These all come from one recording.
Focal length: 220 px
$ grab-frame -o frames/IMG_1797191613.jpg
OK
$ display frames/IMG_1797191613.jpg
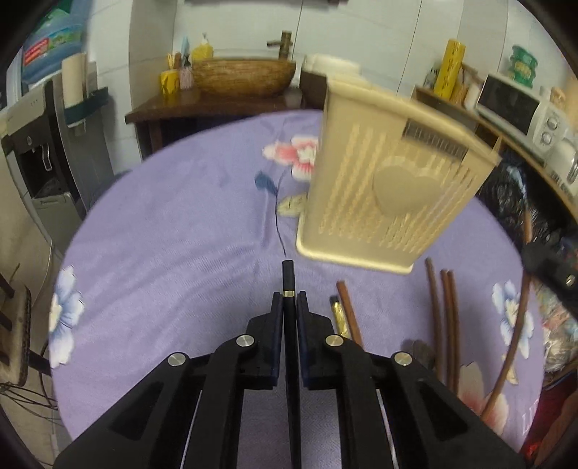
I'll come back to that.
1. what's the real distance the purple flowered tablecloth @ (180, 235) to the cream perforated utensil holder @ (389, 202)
Approximately 7.7 inches.
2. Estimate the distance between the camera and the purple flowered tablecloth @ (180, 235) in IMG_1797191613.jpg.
Approximately 8.1 inches.
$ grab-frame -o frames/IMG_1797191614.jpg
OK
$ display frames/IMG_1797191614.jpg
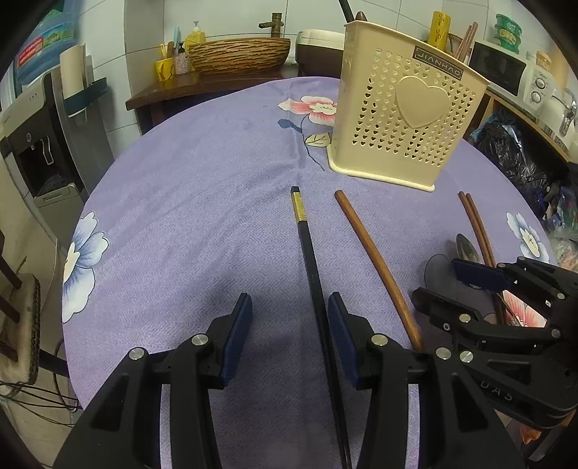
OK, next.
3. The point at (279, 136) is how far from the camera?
Approximately 9.8 inches.
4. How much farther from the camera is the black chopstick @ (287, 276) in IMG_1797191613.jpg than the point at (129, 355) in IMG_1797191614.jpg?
2.6 inches.
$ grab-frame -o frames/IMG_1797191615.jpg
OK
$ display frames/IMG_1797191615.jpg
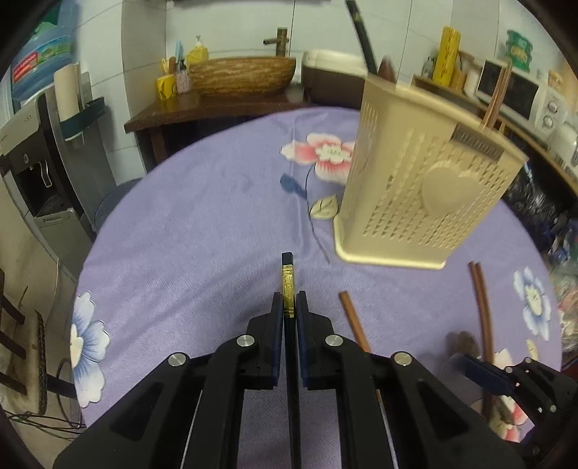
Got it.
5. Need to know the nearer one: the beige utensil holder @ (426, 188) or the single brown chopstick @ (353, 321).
The beige utensil holder.
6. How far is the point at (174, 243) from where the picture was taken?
Approximately 7.8 inches.
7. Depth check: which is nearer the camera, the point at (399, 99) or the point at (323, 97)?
The point at (399, 99).
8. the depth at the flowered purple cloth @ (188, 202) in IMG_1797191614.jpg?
Approximately 6.8 inches.
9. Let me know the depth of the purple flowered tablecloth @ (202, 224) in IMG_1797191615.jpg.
Approximately 8.6 inches.
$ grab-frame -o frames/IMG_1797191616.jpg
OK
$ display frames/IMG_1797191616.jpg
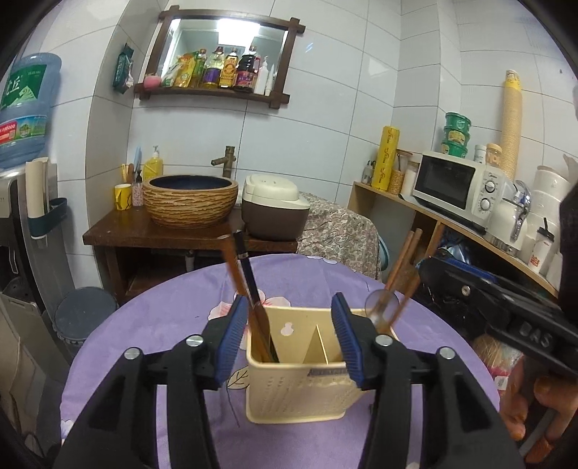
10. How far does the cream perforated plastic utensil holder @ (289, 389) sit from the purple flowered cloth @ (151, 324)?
Approximately 10.9 inches.
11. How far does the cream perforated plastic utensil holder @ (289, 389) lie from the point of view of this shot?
Approximately 6.5 inches.
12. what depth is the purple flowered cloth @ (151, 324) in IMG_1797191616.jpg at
Approximately 12.1 inches.
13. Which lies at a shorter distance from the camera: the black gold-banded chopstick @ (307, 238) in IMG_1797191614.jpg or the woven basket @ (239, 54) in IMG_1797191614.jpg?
The black gold-banded chopstick.
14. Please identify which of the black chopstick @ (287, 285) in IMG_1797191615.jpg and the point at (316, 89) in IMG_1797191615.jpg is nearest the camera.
The black chopstick @ (287, 285) in IMG_1797191615.jpg.
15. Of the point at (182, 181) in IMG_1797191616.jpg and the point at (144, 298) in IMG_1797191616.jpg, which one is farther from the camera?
The point at (182, 181) in IMG_1797191616.jpg.
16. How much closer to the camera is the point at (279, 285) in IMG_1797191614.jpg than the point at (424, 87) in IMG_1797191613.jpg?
27.4 inches.
